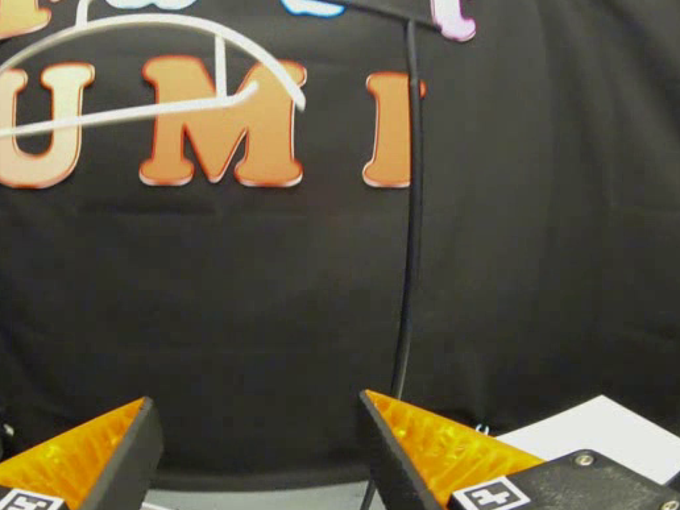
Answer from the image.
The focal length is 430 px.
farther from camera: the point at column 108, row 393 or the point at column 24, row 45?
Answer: point at column 108, row 393
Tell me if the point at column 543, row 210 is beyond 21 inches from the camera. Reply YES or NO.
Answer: YES
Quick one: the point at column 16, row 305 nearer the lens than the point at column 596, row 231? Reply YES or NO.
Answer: YES
